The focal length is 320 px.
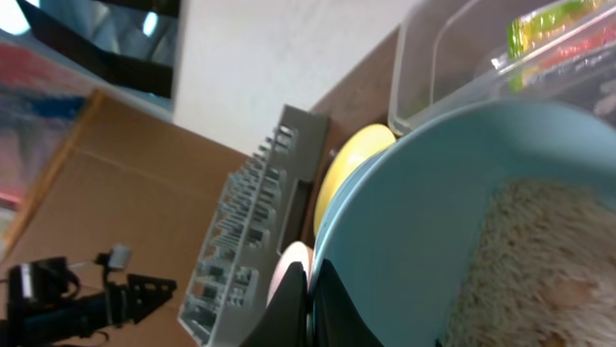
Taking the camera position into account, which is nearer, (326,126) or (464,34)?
(464,34)

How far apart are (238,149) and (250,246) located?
68.5 centimetres

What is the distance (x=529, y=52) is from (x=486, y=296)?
18.5cm

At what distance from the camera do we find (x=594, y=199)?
122 millimetres

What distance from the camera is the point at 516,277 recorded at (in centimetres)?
13.3

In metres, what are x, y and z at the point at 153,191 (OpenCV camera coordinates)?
(-0.511, 0.060, 1.035)

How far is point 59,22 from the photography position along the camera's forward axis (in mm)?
902

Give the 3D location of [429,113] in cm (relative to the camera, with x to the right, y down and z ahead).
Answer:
(7.3, -3.6, 18.9)

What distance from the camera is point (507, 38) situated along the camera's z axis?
244 millimetres

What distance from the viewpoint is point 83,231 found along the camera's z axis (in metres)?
0.945

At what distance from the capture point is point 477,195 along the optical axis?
0.130 meters

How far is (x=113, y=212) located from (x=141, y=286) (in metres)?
0.590

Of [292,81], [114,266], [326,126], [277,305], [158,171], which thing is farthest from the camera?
[158,171]

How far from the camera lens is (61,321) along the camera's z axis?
1.522ft

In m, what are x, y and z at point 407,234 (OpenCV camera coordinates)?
(0.039, 0.024, 0.123)

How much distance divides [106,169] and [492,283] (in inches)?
44.16

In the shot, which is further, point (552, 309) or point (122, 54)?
point (122, 54)

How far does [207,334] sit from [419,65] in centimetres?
57.8

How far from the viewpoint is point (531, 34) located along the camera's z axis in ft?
0.750

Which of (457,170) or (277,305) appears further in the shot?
(457,170)

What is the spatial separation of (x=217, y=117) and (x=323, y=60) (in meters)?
0.470

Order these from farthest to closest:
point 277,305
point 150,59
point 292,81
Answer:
point 150,59 > point 292,81 > point 277,305

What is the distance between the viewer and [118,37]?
90.3 cm
